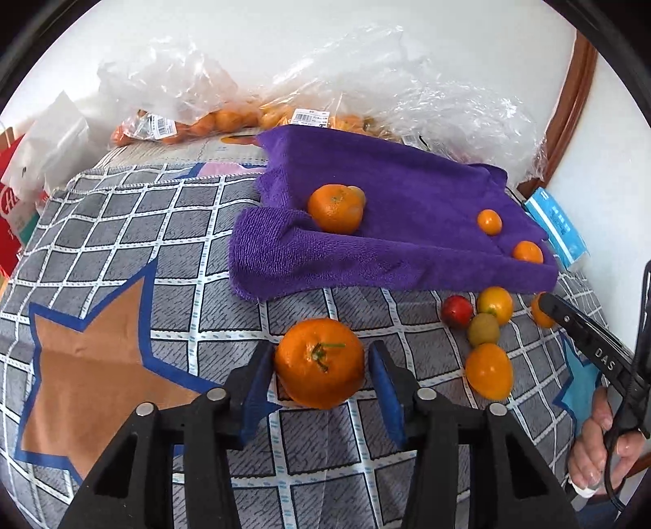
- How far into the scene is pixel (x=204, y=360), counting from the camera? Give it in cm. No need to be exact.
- Pixel (x=204, y=360) sits about 12 cm away.
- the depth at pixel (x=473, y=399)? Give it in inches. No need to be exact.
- The depth is 5 in.
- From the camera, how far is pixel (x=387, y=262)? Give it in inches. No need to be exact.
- I'd say 6 in.
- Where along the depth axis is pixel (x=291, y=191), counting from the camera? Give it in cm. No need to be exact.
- Around 16 cm.
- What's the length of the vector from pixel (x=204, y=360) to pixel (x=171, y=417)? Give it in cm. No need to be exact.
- 5 cm
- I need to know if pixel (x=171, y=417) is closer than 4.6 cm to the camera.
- No
